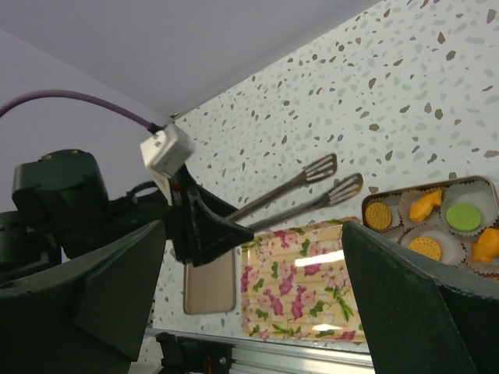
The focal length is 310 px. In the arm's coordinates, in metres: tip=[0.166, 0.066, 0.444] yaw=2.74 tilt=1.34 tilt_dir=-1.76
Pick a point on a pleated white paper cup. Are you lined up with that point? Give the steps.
Pleated white paper cup: at (453, 249)
Where the gripper would land if lowered vertically: (447, 287)
Gap right in the image ~ 0.021 m
Gap up in the image ~ 0.051 m
Image right, in the arm's axes = (cos(yaw), sin(yaw)) = (cos(2.74), sin(2.74)) = (-0.920, 0.391)
Image up, in the arm's axes = (-sin(yaw), cos(yaw)) = (-0.391, -0.920)
Move = gap right * image right + gap up * image up = 0.021 * (-0.920, 0.391) + 0.051 * (-0.391, -0.920) = (-0.039, -0.039) m
Target = tip + move = (0.166, 0.066) + (-0.039, -0.039) = (0.127, 0.027) m
Distance to move = sqrt((-0.039)**2 + (-0.039)**2) = 0.055 m
Lined up (within 0.02 m)? 0.055 >= 0.02, so no
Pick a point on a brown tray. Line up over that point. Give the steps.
Brown tray: at (446, 183)
Where the gripper would land if lowered vertically: (447, 287)
Gap right in the image ~ 0.035 m
Gap up in the image ~ 0.144 m
Image right, in the arm's axes = (cos(yaw), sin(yaw)) = (cos(2.74), sin(2.74)) = (-0.920, 0.391)
Image up, in the arm's axes = (-sin(yaw), cos(yaw)) = (-0.391, -0.920)
Move = gap right * image right + gap up * image up = 0.035 * (-0.920, 0.391) + 0.144 * (-0.391, -0.920) = (-0.089, -0.119) m
Target = tip + move = (0.166, 0.066) + (-0.089, -0.119) = (0.077, -0.053) m
Distance to move = sqrt((-0.089)**2 + (-0.119)**2) = 0.149 m
Lined up before the move (within 0.02 m)? 0.149 >= 0.02, so no
